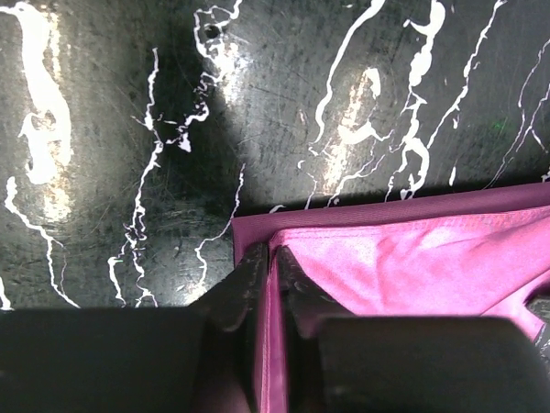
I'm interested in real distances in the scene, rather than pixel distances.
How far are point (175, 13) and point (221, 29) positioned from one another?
14mm

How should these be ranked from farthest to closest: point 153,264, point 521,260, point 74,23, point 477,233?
point 521,260 → point 477,233 → point 153,264 → point 74,23

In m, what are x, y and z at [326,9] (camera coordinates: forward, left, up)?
(0.115, -0.017, 0.064)

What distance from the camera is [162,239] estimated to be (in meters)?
0.141

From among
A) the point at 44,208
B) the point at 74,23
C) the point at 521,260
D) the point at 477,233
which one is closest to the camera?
the point at 74,23

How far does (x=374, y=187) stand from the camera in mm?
159

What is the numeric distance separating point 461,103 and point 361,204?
6.0 cm

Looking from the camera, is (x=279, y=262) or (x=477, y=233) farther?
(x=477, y=233)

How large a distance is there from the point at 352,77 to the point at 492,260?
5.70 inches

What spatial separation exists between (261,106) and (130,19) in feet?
0.156

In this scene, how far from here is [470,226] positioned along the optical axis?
0.179 m

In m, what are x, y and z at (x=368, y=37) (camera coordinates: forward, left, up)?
(0.124, -0.033, 0.059)

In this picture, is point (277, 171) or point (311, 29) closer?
point (311, 29)

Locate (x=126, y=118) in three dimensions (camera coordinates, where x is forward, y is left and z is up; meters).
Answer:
(0.114, 0.047, 0.028)

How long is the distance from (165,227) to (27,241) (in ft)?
0.154

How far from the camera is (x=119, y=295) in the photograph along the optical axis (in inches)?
5.86

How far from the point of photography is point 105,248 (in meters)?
0.136

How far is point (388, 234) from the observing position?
0.166m

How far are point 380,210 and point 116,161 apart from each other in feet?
0.360

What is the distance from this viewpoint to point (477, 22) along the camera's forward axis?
133mm

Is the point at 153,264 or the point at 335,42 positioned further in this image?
the point at 153,264

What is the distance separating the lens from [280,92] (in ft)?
0.409

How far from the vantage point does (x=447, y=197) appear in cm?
17.2
